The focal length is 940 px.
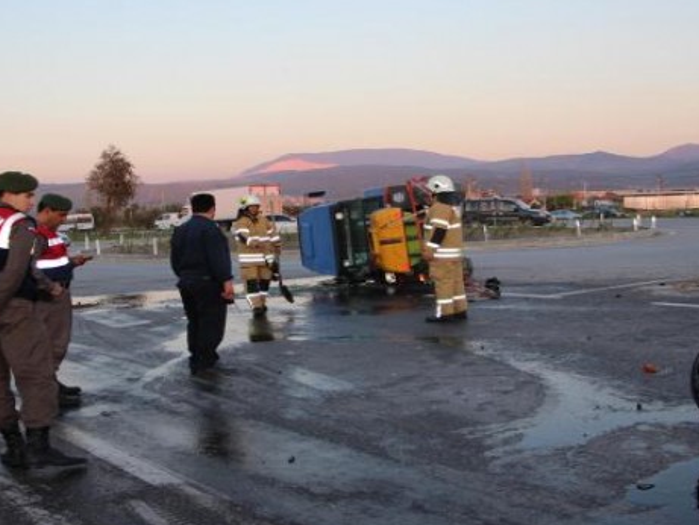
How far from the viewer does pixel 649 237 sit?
33758mm

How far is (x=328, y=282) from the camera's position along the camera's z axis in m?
17.4

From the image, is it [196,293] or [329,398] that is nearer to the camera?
[329,398]

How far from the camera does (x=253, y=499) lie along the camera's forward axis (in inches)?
190

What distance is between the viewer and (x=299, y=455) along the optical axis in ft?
18.5

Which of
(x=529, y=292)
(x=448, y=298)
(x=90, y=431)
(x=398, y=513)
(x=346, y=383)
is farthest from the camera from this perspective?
(x=529, y=292)

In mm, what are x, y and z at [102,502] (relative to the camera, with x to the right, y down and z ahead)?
(-1294, 1259, 4875)

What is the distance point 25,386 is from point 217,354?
11.2 ft

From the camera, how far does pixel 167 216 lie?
78337 millimetres

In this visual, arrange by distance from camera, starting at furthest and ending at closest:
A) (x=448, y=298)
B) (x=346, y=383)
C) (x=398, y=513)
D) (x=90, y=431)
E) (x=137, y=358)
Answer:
(x=448, y=298)
(x=137, y=358)
(x=346, y=383)
(x=90, y=431)
(x=398, y=513)

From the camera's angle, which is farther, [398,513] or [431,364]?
[431,364]

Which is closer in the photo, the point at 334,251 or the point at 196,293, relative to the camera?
the point at 196,293

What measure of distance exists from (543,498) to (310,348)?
17.2 feet

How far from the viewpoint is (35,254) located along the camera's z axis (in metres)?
5.86

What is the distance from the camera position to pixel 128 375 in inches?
339

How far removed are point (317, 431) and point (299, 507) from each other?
1.53m

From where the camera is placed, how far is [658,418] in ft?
20.3

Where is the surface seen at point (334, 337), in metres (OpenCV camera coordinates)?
(-0.17, 0.84, 10.52)

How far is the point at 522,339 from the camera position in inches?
388

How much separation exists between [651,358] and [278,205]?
55.5m

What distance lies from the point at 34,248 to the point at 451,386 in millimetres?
3467

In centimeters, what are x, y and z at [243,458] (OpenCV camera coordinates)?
(-64, 118, 562)

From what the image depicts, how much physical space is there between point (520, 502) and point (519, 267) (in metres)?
16.2
